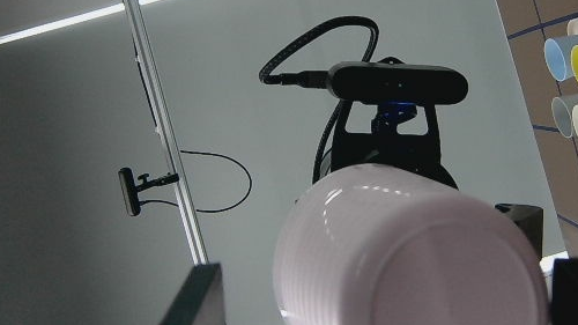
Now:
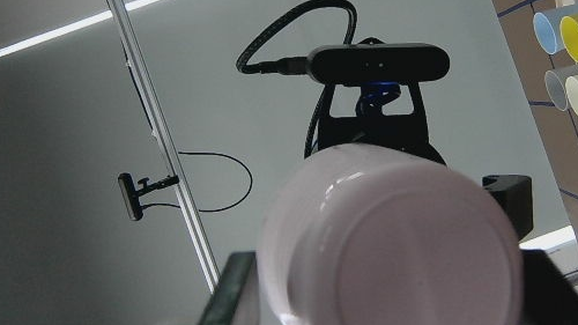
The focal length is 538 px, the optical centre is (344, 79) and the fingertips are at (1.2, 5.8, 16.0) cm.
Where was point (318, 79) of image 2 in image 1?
[337, 94]
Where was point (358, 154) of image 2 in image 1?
[383, 179]
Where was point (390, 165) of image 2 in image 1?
[421, 196]
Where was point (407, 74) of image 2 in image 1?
[425, 96]
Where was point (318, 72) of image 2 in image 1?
[338, 88]
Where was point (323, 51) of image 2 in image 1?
[344, 68]
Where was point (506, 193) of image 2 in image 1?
[522, 224]
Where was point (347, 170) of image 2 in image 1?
[378, 197]
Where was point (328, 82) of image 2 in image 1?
[347, 99]
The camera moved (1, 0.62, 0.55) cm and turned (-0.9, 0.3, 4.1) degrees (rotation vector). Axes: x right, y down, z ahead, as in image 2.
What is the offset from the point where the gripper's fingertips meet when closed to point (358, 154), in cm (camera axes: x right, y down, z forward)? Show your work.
Same point in image 1: (383, 179)
Lens distortion: small
Without the rotation = (383, 179) rotated by (0.9, -0.3, -4.1) degrees = (387, 167)
Parallax in x = 387 − 358 = 29 px
Pixels from centre = 387 − 344 = 43 px
Depth = (focal length × move right − pixels from centre × move ahead) / parallax = (538 × 1 − 43 × 0.55) / 29 = (538 − 23.65) / 29 = 514.35 / 29 = 17.7 cm
Right of the camera = (x − centre x) × depth / focal length = (358 − 344) × 17.7 / 538 = 0.5 cm
Down from the camera = (y − centre y) × depth / focal length = (154 − 79) × 17.7 / 538 = 2.5 cm
From the fingertips = (right, down, depth) − fingertips = (0.5, 2.5, 17.7) − (1.2, 5.8, 16.0) = (-0.7, -3.3, 1.7) cm
Would the fingertips close on that exact spot? no
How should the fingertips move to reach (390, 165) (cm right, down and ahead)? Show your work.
Same point in image 1: (421, 196)
Lens distortion: small
Without the rotation = (421, 196) rotated by (0.9, -0.3, -4.1) degrees = (426, 181)
Parallax in x = 426 − 390 = 36 px
Pixels from centre = 426 − 344 = 82 px
Depth = (focal length × move right − pixels from centre × move ahead) / parallax = (538 × 1 − 82 × 0.55) / 36 = (538 − 45.1) / 36 = 492.9 / 36 = 13.7 cm
Right of the camera = (x − centre x) × depth / focal length = (390 − 344) × 13.7 / 538 = 1.2 cm
Down from the camera = (y − centre y) × depth / focal length = (165 − 79) × 13.7 / 538 = 2.2 cm
From the fingertips = (right, down, depth) − fingertips = (1.2, 2.2, 13.7) − (1.2, 5.8, 16.0) = (0.0, -3.6, -2.3) cm
Would the fingertips close on that exact spot? no
